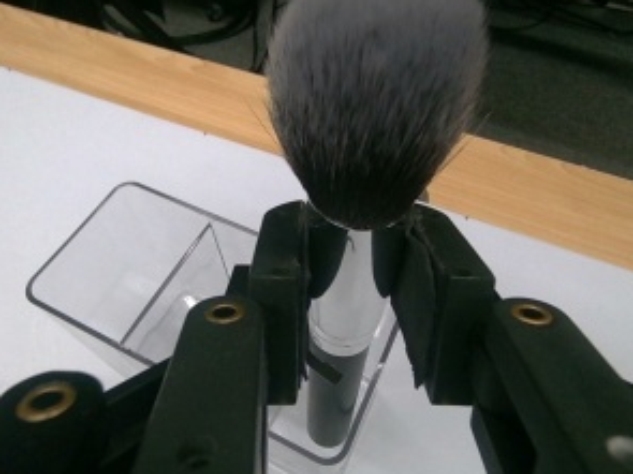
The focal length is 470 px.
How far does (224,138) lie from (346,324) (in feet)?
0.880

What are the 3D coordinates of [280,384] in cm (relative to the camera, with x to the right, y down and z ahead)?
(-0.6, 2.6, 8.2)

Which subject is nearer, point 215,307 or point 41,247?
point 215,307

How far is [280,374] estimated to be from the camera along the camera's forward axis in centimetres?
8.1

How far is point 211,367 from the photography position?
61mm

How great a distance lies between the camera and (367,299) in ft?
0.344

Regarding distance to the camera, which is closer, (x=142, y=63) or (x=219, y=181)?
(x=219, y=181)

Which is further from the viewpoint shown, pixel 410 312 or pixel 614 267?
pixel 614 267

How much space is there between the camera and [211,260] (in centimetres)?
20.1

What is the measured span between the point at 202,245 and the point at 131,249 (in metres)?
0.041

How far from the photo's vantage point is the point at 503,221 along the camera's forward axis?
0.335 meters

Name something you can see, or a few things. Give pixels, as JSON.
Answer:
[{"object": "clear plastic organiser", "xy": [131, 286]}, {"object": "makeup brush", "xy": [365, 114]}]

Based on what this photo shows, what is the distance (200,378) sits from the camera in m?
0.059

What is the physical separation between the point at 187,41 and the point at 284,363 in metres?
1.728

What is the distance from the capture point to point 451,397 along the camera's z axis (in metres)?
0.085

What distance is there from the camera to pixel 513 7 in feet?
5.562

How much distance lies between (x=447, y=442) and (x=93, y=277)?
184 millimetres

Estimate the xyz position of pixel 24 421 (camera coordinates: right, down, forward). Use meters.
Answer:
(-0.034, 0.022, 0.054)
